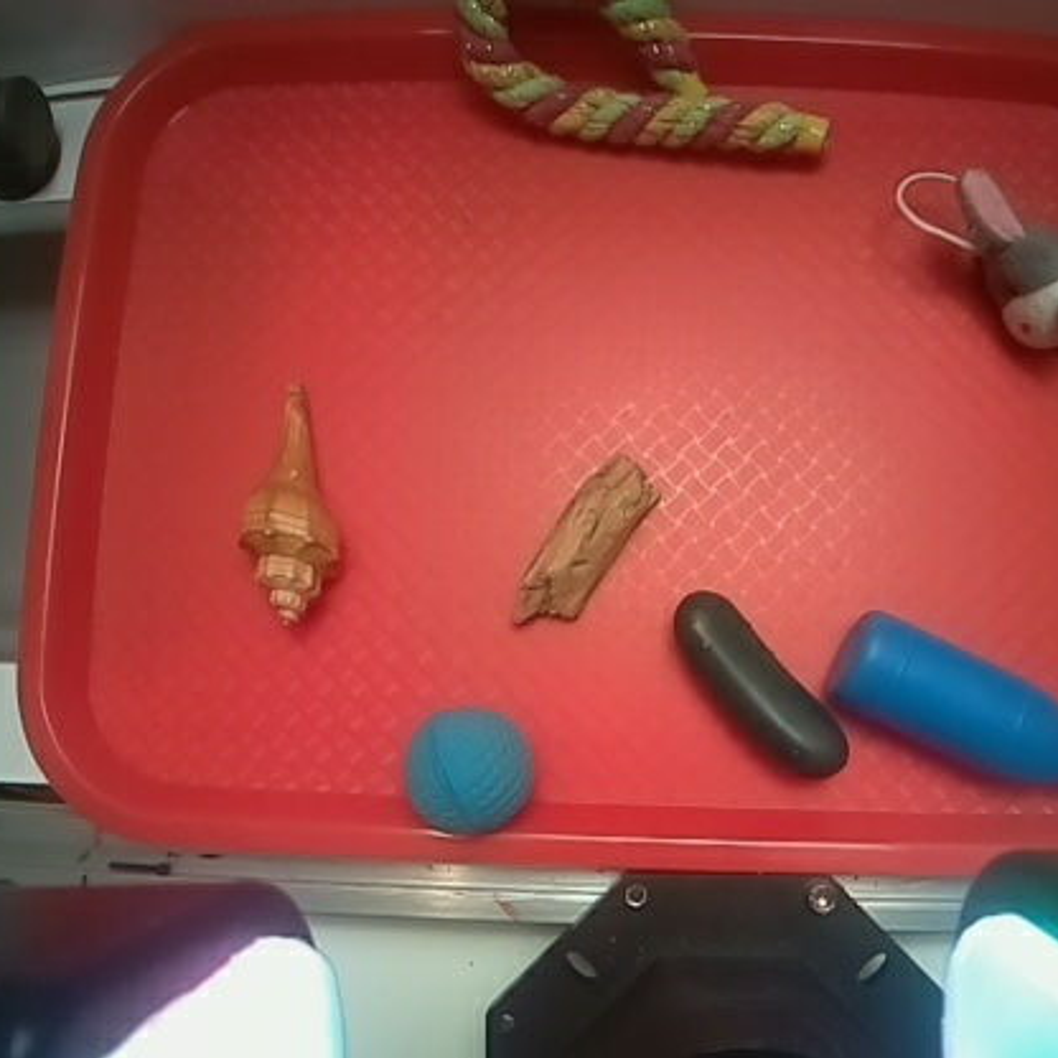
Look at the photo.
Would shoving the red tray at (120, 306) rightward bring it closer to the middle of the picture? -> yes
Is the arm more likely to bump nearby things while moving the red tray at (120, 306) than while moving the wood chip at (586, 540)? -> yes
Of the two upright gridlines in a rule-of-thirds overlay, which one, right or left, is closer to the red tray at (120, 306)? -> left
